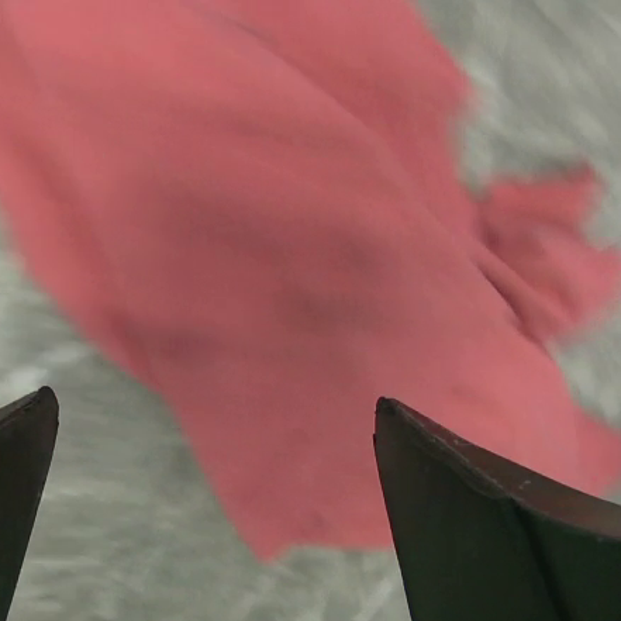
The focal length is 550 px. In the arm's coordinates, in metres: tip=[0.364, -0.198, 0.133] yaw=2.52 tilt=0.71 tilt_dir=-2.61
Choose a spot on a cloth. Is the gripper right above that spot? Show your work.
Cloth: at (227, 186)
Going straight down, the gripper lands at: (143, 321)
Gap right in the image ~ 0.039 m
Gap up in the image ~ 0.061 m
Image right, in the arm's axes = (cos(yaw), sin(yaw)) = (cos(2.52), sin(2.52)) = (-0.813, 0.582)
Image up, in the arm's axes = (-sin(yaw), cos(yaw)) = (-0.582, -0.813)
Move = gap right * image right + gap up * image up = 0.039 * (-0.813, 0.582) + 0.061 * (-0.582, -0.813) = (-0.067, -0.027) m
New position = tip + move = (0.364, -0.198) + (-0.067, -0.027) = (0.297, -0.225) m
Distance to move = sqrt((-0.067)**2 + (-0.027)**2) = 0.072 m
Lined up (within 0.02 m)? 0.072 >= 0.02, so no
